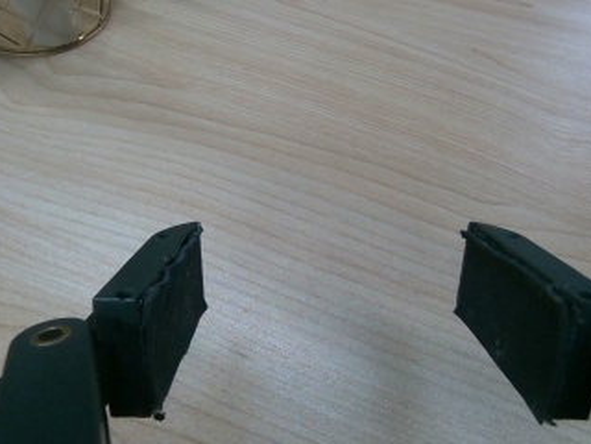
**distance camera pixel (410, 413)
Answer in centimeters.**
12.2 cm.

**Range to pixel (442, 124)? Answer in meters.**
0.185 m.

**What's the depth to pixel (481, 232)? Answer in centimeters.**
8.9 cm.

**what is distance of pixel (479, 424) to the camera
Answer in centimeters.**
12.1 cm.

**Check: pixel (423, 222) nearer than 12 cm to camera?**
No.

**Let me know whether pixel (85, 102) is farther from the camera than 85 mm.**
Yes.

